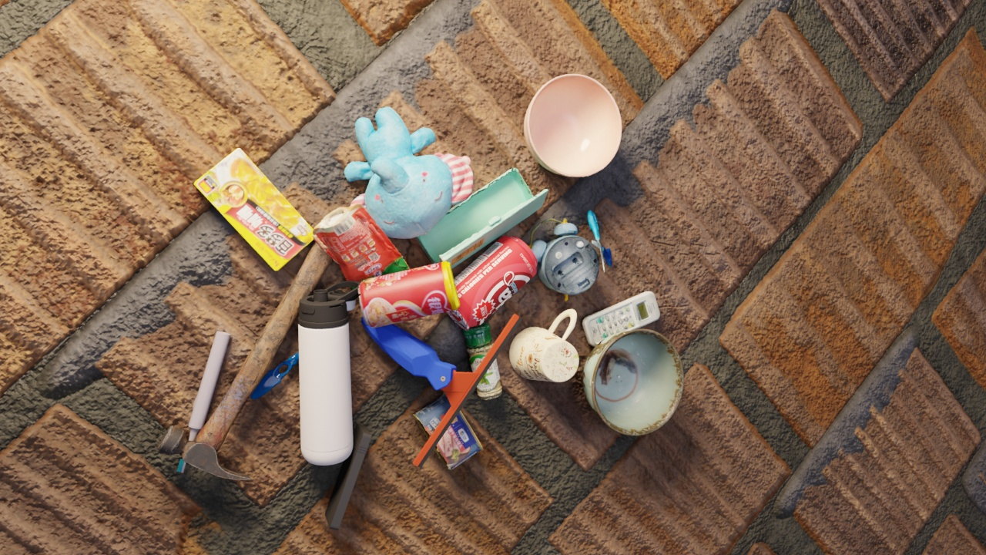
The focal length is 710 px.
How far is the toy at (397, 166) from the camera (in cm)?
95.0
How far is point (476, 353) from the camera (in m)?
1.019
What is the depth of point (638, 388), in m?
1.042
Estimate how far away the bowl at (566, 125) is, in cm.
105.1
